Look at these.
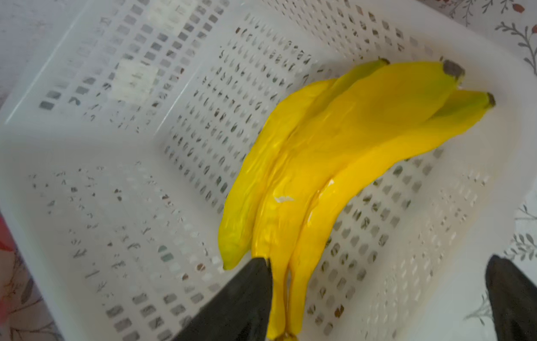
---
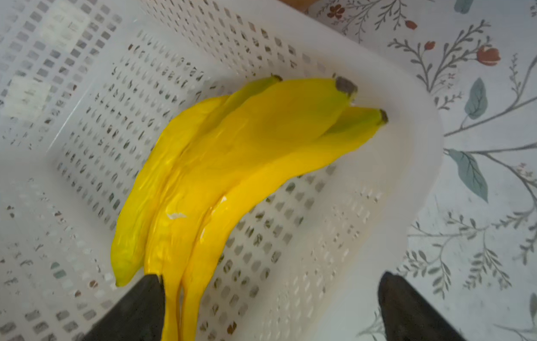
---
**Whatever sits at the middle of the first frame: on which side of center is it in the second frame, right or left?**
Left.

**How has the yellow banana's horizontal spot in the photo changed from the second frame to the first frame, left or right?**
Right.

